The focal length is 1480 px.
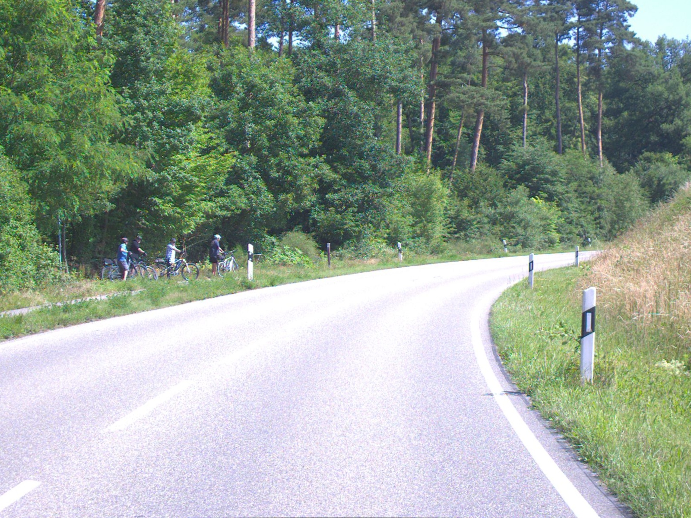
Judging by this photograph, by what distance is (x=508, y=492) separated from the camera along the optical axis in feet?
28.7

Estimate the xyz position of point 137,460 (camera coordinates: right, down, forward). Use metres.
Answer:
(-1.36, 1.31, 9.68)

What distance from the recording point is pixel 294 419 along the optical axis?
12.0 m

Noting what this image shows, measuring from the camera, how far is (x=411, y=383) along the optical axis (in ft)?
49.1

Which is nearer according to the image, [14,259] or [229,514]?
[229,514]

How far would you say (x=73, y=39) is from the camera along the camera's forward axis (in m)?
42.3

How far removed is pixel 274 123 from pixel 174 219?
13.8 metres

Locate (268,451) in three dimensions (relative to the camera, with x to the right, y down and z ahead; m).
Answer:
(-0.53, 1.33, 10.24)

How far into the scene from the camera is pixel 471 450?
10444 millimetres

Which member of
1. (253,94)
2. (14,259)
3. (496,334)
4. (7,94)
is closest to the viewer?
(496,334)

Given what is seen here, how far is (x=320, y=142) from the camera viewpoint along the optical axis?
234ft

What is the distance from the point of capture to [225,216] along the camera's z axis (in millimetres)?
65297

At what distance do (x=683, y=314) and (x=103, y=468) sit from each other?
12165mm

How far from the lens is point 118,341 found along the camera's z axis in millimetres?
19704

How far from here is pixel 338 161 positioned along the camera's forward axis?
71253 mm

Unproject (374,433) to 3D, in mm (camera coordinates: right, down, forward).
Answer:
(222, 1317, 11227)

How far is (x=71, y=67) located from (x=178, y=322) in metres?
20.5

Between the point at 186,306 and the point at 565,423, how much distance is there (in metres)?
17.3

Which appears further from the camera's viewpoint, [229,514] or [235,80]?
[235,80]

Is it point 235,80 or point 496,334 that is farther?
point 235,80

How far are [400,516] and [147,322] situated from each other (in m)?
16.1

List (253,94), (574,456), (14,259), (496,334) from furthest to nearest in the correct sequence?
(253,94), (14,259), (496,334), (574,456)

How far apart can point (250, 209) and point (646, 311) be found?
145 ft
